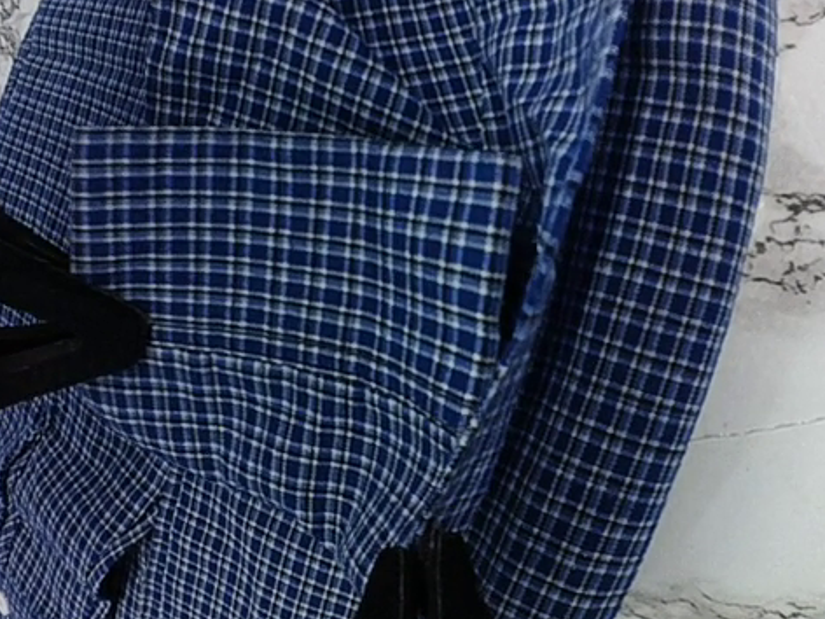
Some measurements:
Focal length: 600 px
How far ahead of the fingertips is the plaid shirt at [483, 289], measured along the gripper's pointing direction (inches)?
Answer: Ignoring sideways offset, the plaid shirt at [483, 289] is ahead of the fingertips along the gripper's pointing direction by 1.4in.
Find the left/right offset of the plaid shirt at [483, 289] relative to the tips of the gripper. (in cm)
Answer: To be in line with the plaid shirt at [483, 289], the fingertips should slide 1.5cm to the right.
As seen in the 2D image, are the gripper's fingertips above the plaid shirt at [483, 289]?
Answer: No.
